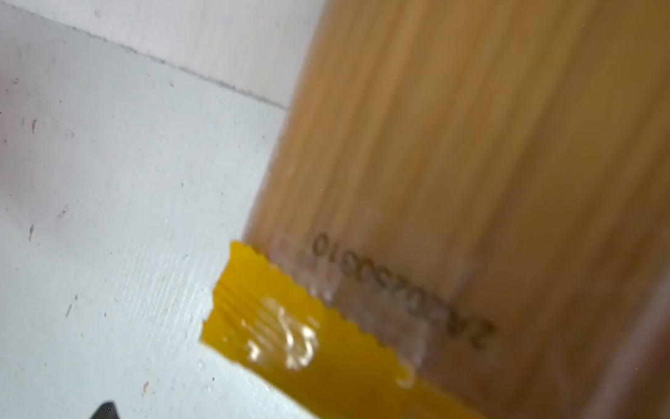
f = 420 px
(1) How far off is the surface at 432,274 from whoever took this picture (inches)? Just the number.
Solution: 2.4
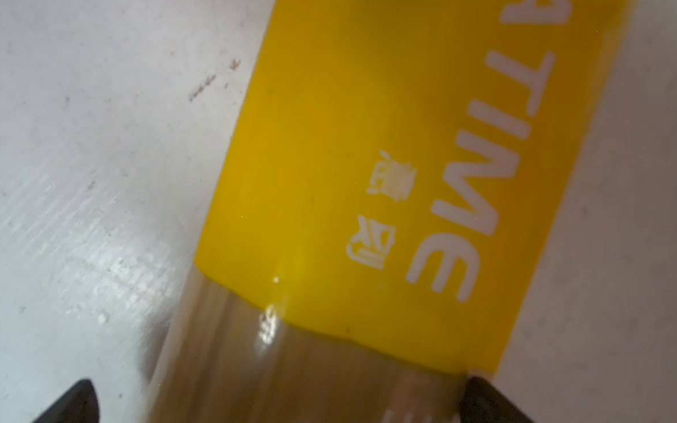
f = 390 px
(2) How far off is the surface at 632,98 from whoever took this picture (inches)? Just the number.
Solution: 4.7
